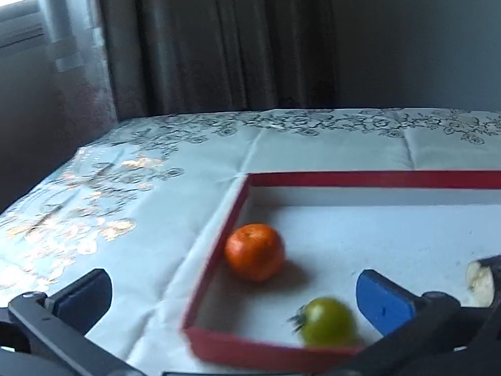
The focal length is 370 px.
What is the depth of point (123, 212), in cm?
38.5
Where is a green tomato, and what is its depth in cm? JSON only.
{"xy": [328, 321], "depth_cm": 19.2}
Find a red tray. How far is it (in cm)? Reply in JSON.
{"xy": [395, 179], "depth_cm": 31.8}
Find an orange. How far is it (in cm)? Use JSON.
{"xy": [255, 252], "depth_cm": 25.1}
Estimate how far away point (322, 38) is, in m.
1.198
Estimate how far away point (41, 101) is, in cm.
74.6
